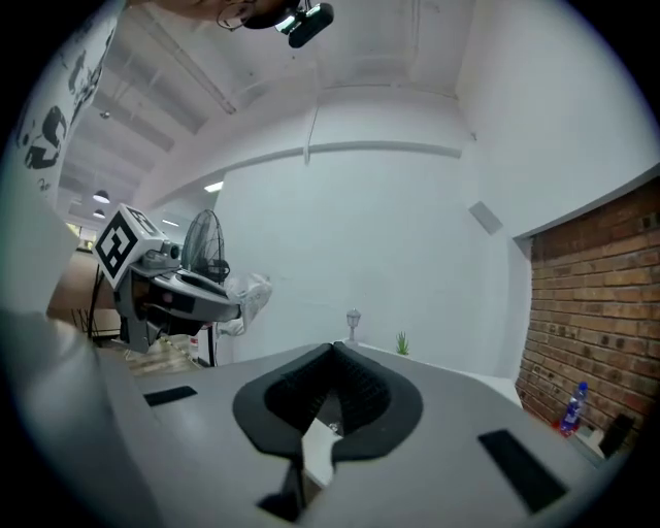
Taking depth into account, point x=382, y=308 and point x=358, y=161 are one hundred twenty centimetres apart.
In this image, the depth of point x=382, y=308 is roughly ninety-nine centimetres.
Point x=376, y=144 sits one hundred fourteen centimetres from the camera.
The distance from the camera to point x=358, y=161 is one hundred nineteen centimetres.
